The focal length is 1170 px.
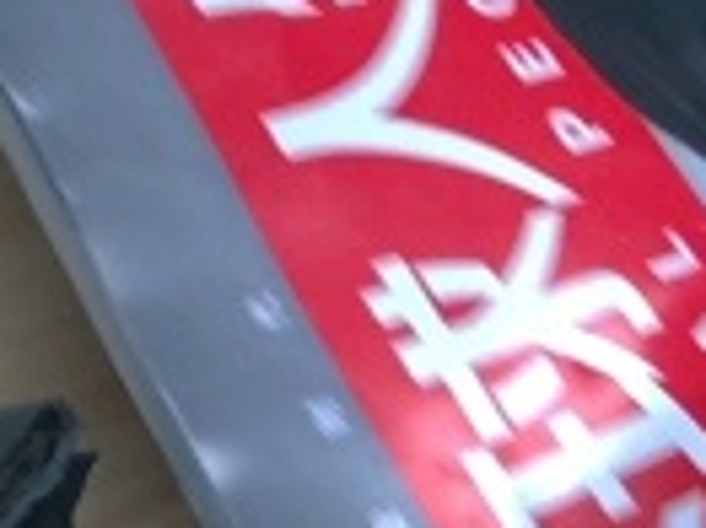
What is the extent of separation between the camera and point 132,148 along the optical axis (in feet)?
0.359

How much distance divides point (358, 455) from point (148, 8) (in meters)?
0.051

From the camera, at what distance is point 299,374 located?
0.333 ft

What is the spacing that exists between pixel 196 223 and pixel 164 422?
0.065ft

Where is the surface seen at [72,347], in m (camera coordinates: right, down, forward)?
(-0.037, 0.011, 0.155)

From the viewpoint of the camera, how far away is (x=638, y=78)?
138 mm

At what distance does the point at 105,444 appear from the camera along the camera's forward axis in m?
0.148

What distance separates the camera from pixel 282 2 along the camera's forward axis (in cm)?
12.6

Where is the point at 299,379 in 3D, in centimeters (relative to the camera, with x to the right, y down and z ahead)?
(-0.5, 1.0, 10.1)

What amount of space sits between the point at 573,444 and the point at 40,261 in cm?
8.4

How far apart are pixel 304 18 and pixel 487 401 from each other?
0.046 meters

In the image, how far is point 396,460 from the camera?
100mm

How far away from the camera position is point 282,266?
0.353ft

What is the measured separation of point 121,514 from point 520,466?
0.061m

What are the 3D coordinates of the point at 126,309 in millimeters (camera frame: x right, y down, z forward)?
(-19, 4, 100)

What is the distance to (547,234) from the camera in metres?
0.120

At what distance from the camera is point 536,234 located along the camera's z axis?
4.72 inches

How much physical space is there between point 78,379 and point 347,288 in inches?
2.28
